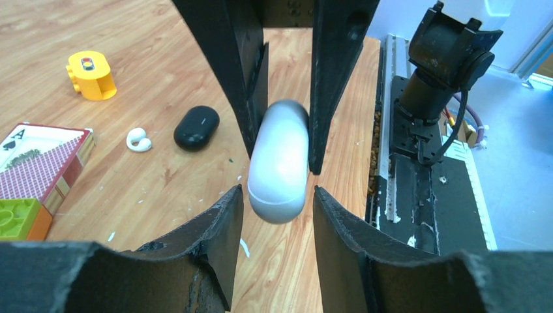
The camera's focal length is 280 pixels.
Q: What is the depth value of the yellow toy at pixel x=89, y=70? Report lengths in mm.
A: It's 327 mm away.
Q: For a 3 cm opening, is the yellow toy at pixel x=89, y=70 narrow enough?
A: No
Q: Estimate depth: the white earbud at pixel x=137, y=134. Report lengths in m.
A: Depth: 0.298 m.
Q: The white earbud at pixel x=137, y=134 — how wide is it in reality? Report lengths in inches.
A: 1.0 in or so.
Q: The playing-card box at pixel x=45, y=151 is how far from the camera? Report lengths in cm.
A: Looks like 25.4 cm.
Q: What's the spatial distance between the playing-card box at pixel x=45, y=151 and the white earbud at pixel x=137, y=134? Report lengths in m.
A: Looks like 0.079 m.
